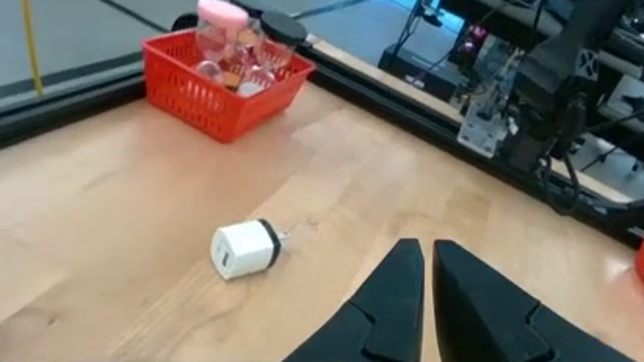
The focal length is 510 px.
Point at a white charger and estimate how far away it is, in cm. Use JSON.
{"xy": [246, 242], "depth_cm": 32.1}
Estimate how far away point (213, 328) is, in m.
0.293
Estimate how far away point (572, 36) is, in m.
0.574
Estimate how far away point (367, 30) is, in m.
3.912
